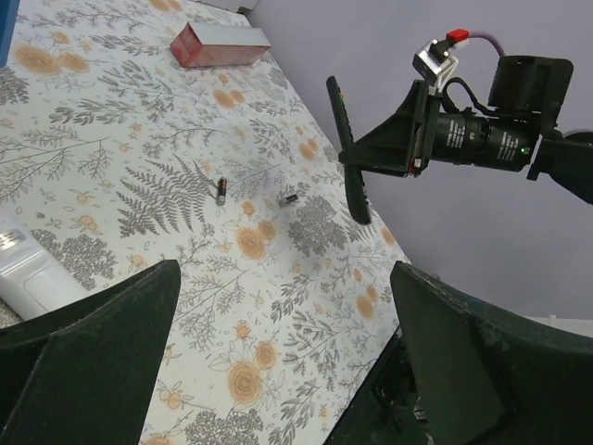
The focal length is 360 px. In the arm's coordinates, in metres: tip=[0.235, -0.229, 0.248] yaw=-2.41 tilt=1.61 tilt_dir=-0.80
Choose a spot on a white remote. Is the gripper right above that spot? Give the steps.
White remote: at (38, 286)
Where the gripper would land: (97, 399)
Offset right in the image: about -0.073 m
Offset up in the image: about 0.059 m
Image right, in the arm's axes = (cos(yaw), sin(yaw)) = (cos(-2.41), sin(-2.41)) = (-0.744, -0.668)
Image up, in the arm's axes = (-sin(yaw), cos(yaw)) = (0.668, -0.744)
Move = offset right * image right + offset up * image up = -0.073 * (-0.744, -0.668) + 0.059 * (0.668, -0.744) = (0.094, 0.005) m
Goal = tip + move = (0.235, -0.229) + (0.094, 0.005) = (0.329, -0.224) m
Length of the move = sqrt(0.094^2 + 0.005^2) = 0.094 m
Lined up (within 0.02 m)? 0.094 >= 0.02, so no
